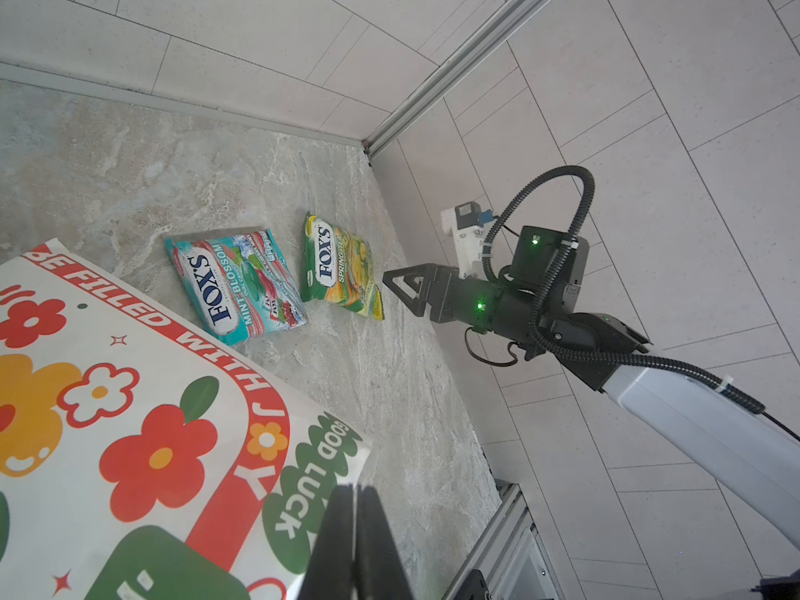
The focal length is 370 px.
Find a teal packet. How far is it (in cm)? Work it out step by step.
Pixel: (239, 286)
Endpoints: (218, 238), (259, 335)
Size in pixels = sqrt((259 - 218)^2 + (335 - 238)^2) = 105 px
Physical size ≈ 12.5 cm
Distance = focal length * physical size / size in pixels = 370 * 12.5 / 105 = 44.0 cm
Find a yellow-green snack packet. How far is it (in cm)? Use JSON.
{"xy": [338, 269], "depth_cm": 58.4}
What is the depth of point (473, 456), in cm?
67.2
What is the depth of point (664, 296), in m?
0.539
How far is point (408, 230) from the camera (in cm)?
81.7
